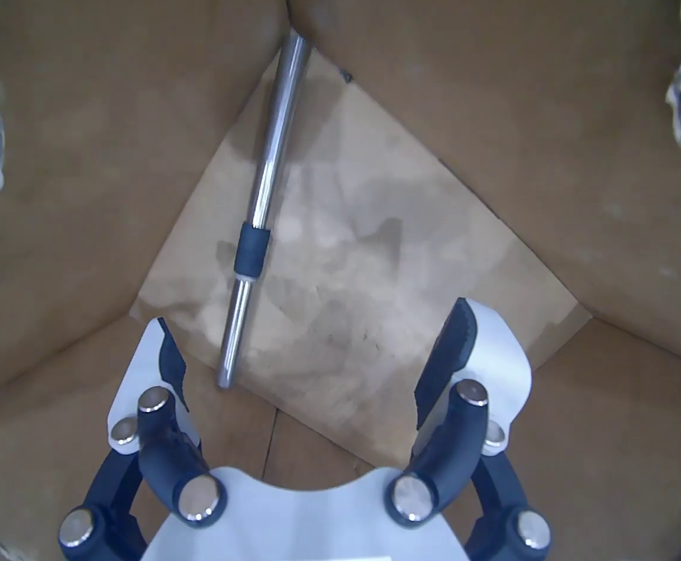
Query: How much further away from here is pixel <280, 214> than pixel <439, 133> (cm)? Digits only.
Result: 3.0
Query: What's the depth of the metal rod at <257, 215> in this frame (cm)? Digits only.
Result: 18.8
Query: Guess how far pixel <520, 253> is from the lens. Use cm. Digits only.
Result: 22.2
Query: depth from camera for pixel <563, 551>
Use cm. Digits only.
Result: 15.7
